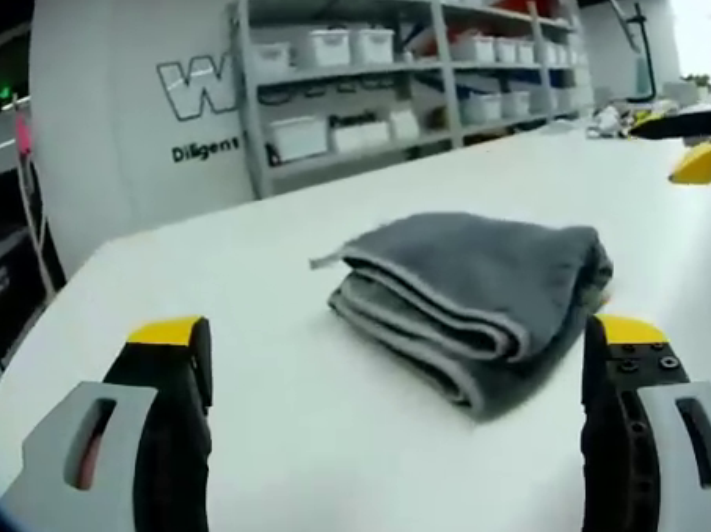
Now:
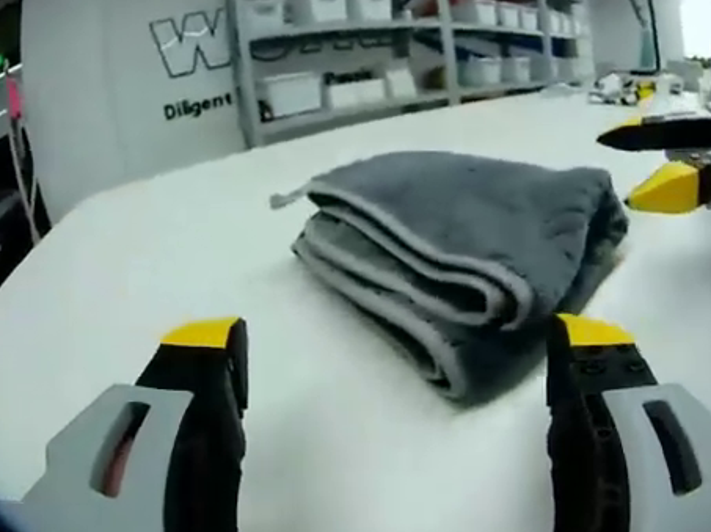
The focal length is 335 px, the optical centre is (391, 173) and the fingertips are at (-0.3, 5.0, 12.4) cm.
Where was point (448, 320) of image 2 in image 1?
[467, 358]
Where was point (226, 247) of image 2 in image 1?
[264, 302]
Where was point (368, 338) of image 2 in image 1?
[402, 375]
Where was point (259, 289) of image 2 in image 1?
[304, 341]
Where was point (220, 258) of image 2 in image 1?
[260, 313]
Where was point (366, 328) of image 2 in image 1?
[401, 367]
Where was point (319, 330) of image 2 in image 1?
[363, 373]
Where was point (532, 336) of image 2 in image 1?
[532, 365]
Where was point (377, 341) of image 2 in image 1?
[410, 376]
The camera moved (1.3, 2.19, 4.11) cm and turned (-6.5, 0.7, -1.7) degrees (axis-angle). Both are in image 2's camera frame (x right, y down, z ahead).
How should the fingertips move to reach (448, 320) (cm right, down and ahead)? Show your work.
Match in image 1: (467, 358)
Lens distortion: too large to triangulate
Depth: about 13.7 cm
Right of the camera: about 2.5 cm
Down from the camera: about 6.5 cm
Offset = (right, down, depth) - fingertips = (2.5, 6.5, 13.7) - (-0.3, 5.0, 12.4) = (2.8, 1.5, 1.3) cm
Is that point where the fingertips would close? maybe
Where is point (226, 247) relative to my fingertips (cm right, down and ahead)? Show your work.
Match in image 1: (264, 302)
Lens distortion: too large to triangulate
Depth: about 28.4 cm
Right of the camera: about -15.6 cm
Down from the camera: about 7.0 cm
Offset = (right, down, depth) - fingertips = (-15.6, 7.0, 28.4) - (-0.3, 5.0, 12.4) = (-15.3, 2.0, 16.0) cm
Is that point where the fingertips would close? no
